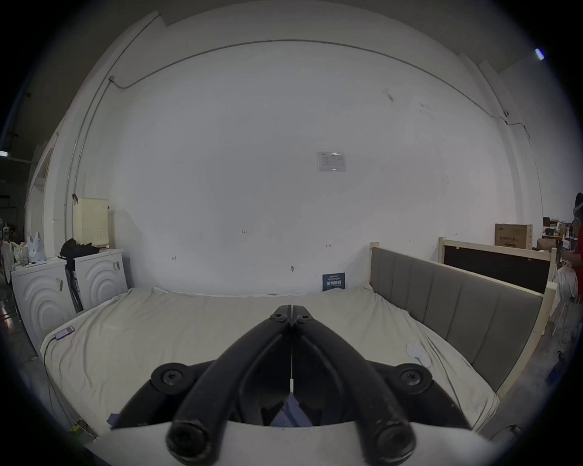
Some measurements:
[request] how far is the surface at column 214, row 231 from the surface at column 343, row 134 in real life
[reply] roughly 129 cm
[request] How far is the surface at column 369, row 343 from me, looking through this camera?
[reply] Somewhere near 55 cm.
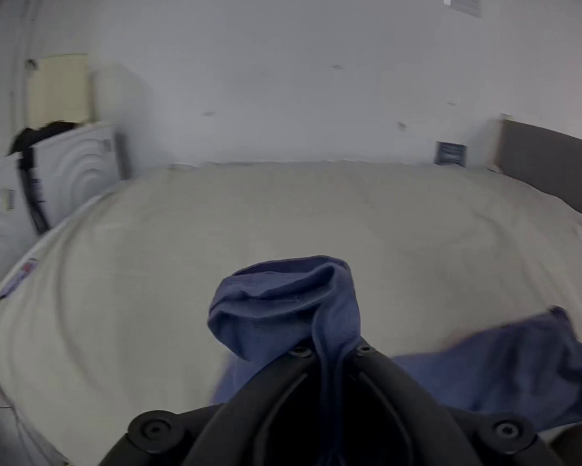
[request] how far is the surface at column 266, row 153 from the surface at column 305, row 53 in real life
[reply] roughly 54 cm
[request] How far is the surface at column 379, row 236 from me, looking through this camera?
[reply] Somewhere near 45 cm.
